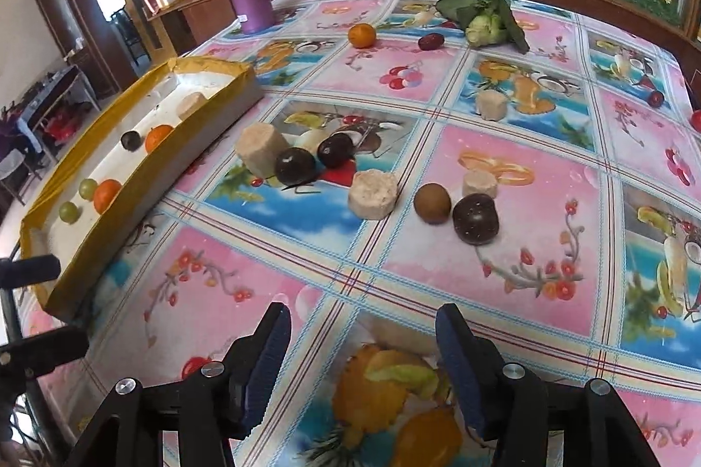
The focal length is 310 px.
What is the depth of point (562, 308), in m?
0.134
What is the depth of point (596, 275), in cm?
13.9
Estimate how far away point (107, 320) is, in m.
0.165
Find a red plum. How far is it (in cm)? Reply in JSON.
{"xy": [429, 41], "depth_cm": 28.8}
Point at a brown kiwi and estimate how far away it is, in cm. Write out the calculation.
Position in the image: (432, 203)
Edges: (432, 183), (432, 224)
Apparent size = 224 - 183 = 41 px
Physical size ≈ 2.3 cm
Distance = focal length * physical size / apparent size = 310 * 2.3 / 41 = 17.4 cm
